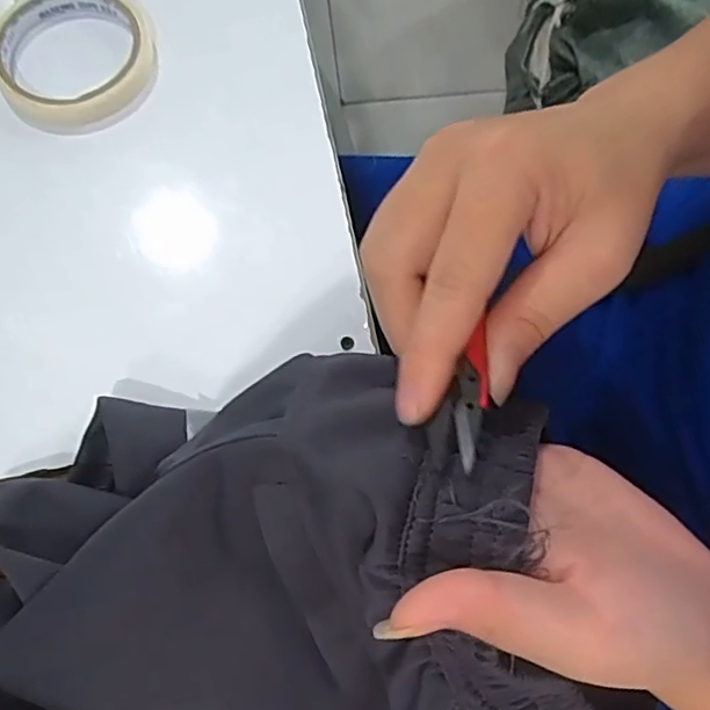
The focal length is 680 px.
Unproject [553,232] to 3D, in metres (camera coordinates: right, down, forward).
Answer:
(0.065, -0.038, 0.224)

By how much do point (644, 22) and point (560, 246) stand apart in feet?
2.84

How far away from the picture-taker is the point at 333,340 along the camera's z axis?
375 millimetres

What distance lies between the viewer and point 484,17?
140.9 cm

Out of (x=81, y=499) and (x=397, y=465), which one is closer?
(x=397, y=465)

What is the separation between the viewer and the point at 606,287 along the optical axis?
0.22 metres

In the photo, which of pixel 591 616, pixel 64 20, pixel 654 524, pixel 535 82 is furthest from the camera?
pixel 535 82

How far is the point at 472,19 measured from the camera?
1420 millimetres

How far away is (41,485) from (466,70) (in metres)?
1.28

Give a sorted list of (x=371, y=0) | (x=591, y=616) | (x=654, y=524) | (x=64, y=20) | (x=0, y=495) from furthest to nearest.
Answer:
1. (x=371, y=0)
2. (x=64, y=20)
3. (x=0, y=495)
4. (x=654, y=524)
5. (x=591, y=616)

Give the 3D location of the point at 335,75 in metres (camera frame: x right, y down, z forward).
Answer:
(-0.034, -0.511, 1.333)

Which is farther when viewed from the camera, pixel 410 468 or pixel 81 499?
pixel 81 499

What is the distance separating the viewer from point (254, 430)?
224 millimetres

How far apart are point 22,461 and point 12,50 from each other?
0.25 meters

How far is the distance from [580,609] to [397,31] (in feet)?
4.56

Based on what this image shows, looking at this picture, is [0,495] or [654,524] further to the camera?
[0,495]

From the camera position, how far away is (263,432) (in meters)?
0.22

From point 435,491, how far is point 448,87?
4.317ft

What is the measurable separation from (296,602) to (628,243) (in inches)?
6.82

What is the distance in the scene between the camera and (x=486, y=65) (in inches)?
54.67

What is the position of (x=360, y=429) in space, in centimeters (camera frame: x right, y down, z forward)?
(0.2, 2.5, 21.3)

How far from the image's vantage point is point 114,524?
24.7 cm

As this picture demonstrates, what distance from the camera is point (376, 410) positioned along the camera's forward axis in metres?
0.22
